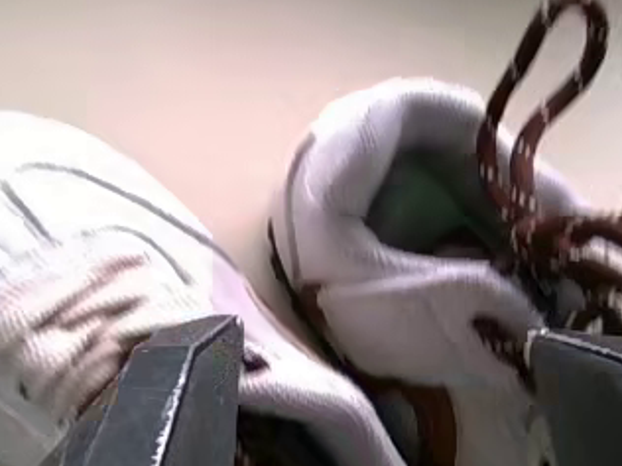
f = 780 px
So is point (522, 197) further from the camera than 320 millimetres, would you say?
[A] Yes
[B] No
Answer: [B] No
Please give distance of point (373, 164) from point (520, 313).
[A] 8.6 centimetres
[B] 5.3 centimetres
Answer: [B] 5.3 centimetres
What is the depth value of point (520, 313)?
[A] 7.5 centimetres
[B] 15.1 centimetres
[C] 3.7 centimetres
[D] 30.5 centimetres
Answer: [B] 15.1 centimetres
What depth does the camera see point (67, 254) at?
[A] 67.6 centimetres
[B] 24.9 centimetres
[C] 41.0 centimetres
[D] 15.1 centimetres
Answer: [D] 15.1 centimetres
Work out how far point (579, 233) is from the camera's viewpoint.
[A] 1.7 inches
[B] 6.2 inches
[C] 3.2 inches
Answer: [B] 6.2 inches
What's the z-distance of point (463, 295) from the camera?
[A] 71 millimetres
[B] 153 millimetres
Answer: [B] 153 millimetres
